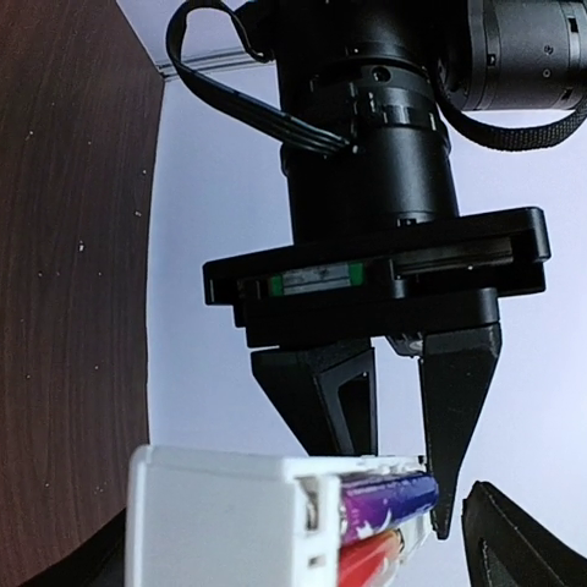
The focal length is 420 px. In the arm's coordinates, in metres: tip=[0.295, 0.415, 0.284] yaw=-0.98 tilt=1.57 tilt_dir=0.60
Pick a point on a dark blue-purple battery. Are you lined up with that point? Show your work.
Dark blue-purple battery: at (376, 502)
Going straight down, the gripper lands: left of the image
Error right in the image ≈ -0.034 m, after correcting for the viewing angle (in raw pixels, the point is right of the landing spot)
Error up in the image ≈ -0.023 m
Image right, in the arm's axes = (cos(yaw), sin(yaw)) = (cos(-0.98), sin(-0.98)) = (0.557, -0.830)
Image up, in the arm's axes = (-sin(yaw), cos(yaw)) = (0.830, 0.557)
Move = error right * image right + error up * image up = -0.034 * (0.557, -0.830) + (-0.023) * (0.830, 0.557) = (-0.038, 0.015) m
Target = tip + move = (0.295, 0.415) + (-0.038, 0.015) = (0.257, 0.430) m
Distance to move = sqrt((-0.038)^2 + 0.015^2) = 0.041 m
Lined up (within 0.02 m)? 0.041 >= 0.02, so no
